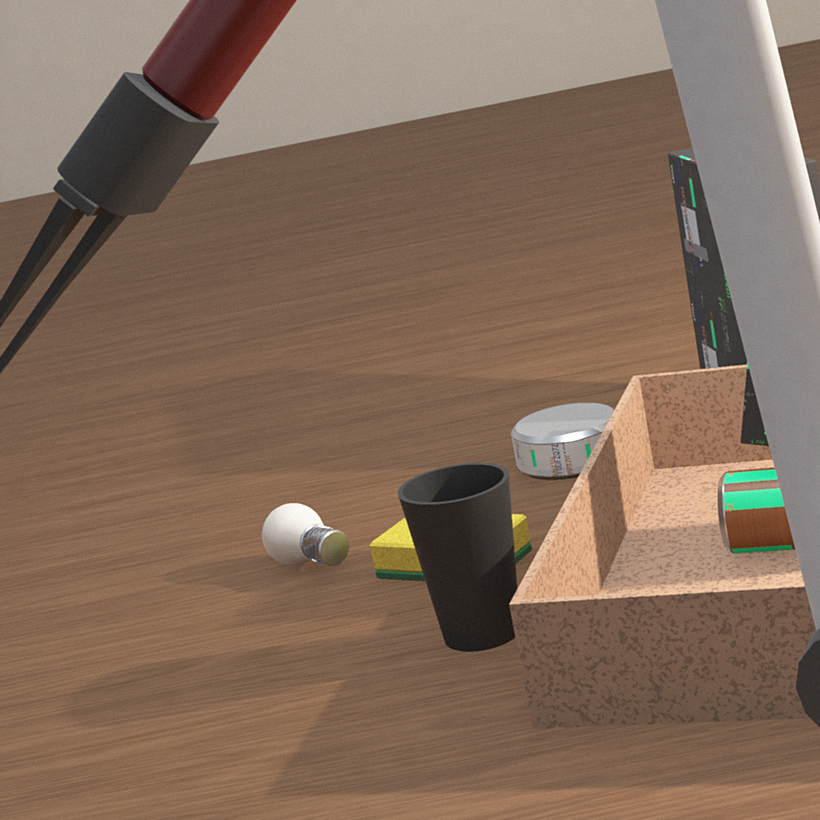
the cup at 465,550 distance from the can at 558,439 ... 30cm
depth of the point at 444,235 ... 237cm
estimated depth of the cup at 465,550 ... 109cm
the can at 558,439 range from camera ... 138cm
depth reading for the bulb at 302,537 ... 129cm
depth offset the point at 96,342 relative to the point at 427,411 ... 53cm
